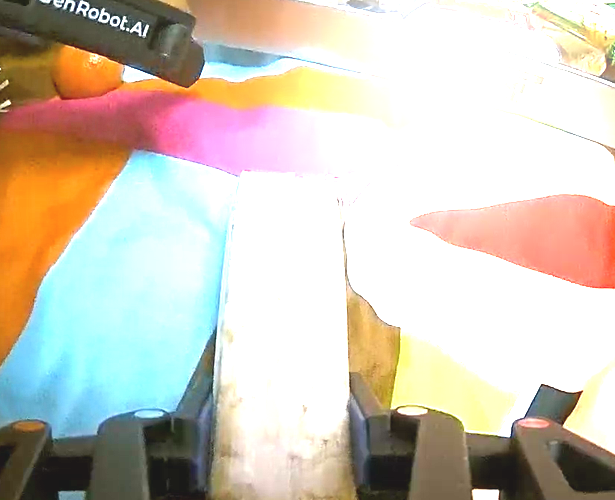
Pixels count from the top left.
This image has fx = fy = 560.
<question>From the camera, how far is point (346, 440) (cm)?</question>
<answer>It's roughly 11.1 centimeters from the lens.</answer>
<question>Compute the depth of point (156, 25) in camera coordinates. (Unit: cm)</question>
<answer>Maybe 14.5 centimeters.</answer>
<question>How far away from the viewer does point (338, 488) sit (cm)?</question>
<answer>Depth: 10.4 centimeters.</answer>
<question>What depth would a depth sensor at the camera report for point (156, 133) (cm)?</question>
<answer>Maybe 22.0 centimeters.</answer>
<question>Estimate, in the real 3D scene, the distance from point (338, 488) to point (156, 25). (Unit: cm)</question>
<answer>roughly 12.9 centimeters</answer>
